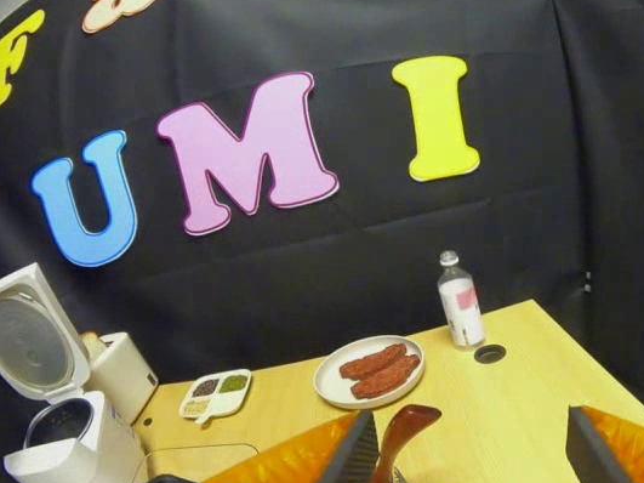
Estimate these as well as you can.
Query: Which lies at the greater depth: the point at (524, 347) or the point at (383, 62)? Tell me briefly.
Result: That would be the point at (383, 62).
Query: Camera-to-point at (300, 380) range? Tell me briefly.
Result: 71.3 cm, roughly.
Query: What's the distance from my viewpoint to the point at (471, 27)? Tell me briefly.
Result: Maybe 73.5 cm.
